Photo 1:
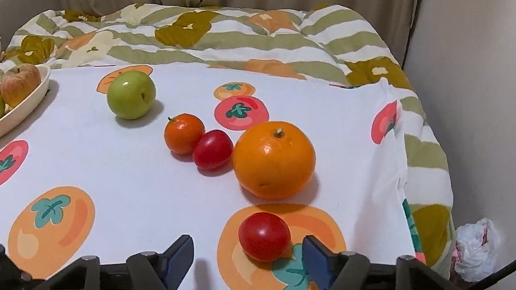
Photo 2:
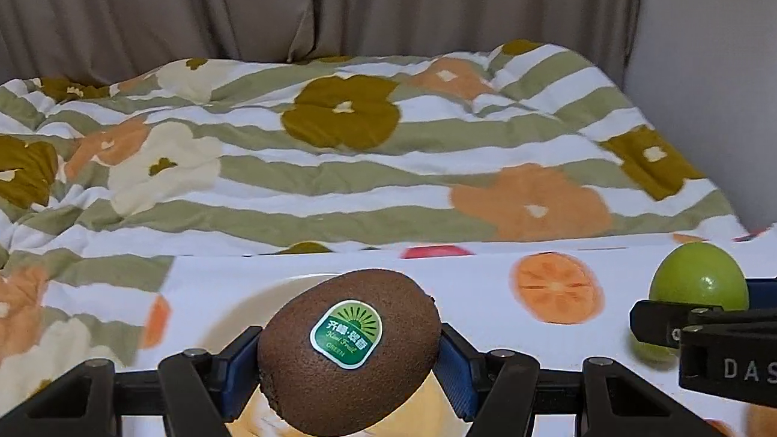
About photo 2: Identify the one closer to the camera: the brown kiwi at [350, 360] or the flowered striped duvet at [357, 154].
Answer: I'd say the brown kiwi.
